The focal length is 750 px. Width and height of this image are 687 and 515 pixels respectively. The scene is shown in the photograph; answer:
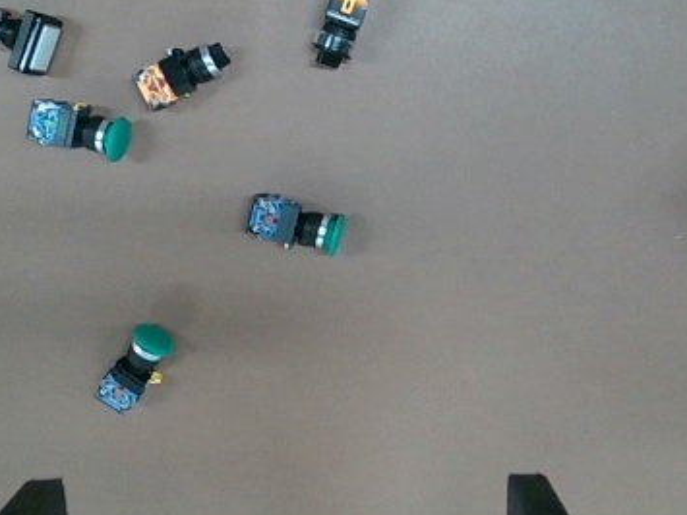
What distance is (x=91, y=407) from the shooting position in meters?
0.70

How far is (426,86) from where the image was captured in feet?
2.05

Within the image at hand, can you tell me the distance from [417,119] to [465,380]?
23.8cm

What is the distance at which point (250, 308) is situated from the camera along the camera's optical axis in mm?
674

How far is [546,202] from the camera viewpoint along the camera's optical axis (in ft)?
2.11

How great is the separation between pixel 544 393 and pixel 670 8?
34.7 centimetres

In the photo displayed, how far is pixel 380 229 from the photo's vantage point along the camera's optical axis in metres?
0.65

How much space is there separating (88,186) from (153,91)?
11.2 cm

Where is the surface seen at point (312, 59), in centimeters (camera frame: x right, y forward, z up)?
(-2.6, 62.1, 16.7)

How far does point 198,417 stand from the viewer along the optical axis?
700mm

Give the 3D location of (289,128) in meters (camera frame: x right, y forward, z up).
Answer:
(-0.046, 0.636, 0.110)

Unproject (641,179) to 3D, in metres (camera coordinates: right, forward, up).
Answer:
(0.253, 0.635, 0.067)

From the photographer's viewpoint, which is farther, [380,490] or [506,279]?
[380,490]

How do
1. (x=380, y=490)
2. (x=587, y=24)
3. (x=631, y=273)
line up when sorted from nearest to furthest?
(x=587, y=24) → (x=631, y=273) → (x=380, y=490)

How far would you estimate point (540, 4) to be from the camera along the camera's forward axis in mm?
605

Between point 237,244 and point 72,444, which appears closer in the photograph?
point 237,244

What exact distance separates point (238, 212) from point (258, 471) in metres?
0.25

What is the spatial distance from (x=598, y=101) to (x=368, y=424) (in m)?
0.35

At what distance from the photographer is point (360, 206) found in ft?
2.13

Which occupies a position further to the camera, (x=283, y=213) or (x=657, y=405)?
(x=657, y=405)

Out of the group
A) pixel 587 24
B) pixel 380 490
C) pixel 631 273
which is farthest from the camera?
pixel 380 490

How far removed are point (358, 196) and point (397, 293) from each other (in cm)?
9.3

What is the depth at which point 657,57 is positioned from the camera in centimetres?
61.1
